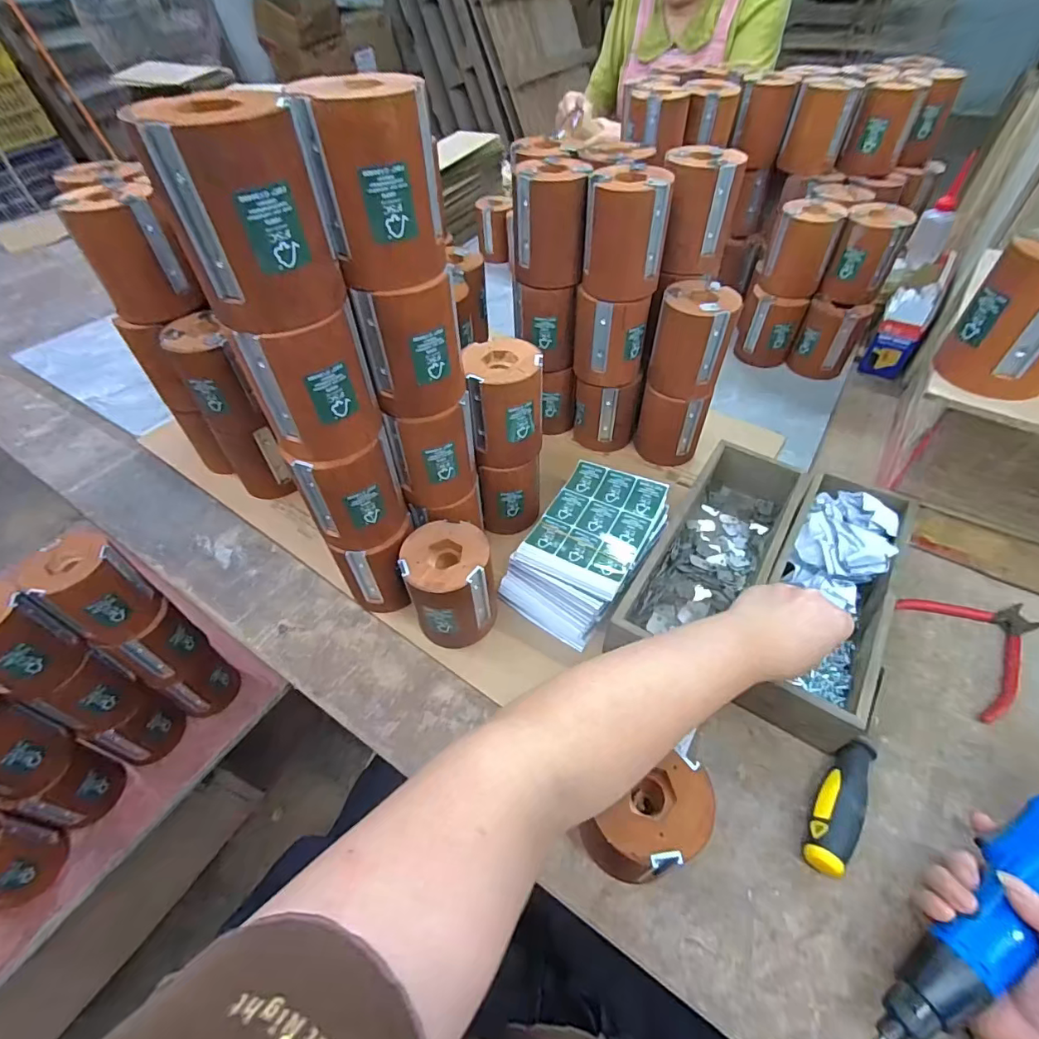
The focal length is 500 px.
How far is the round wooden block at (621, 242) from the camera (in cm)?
49.2
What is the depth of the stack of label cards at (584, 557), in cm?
51.4
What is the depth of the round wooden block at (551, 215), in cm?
52.4
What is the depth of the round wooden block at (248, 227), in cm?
27.9
